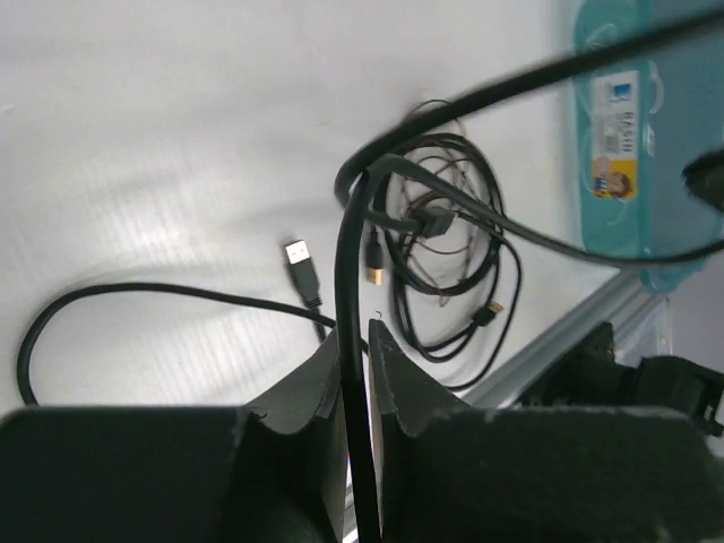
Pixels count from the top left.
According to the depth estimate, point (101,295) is 23.6 cm from the camera.
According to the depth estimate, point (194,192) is 25.7 cm from the camera.
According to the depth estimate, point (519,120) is 42.6 cm from the camera.
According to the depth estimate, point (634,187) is 44.3 cm from the camera.
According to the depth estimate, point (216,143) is 26.1 cm from the camera.
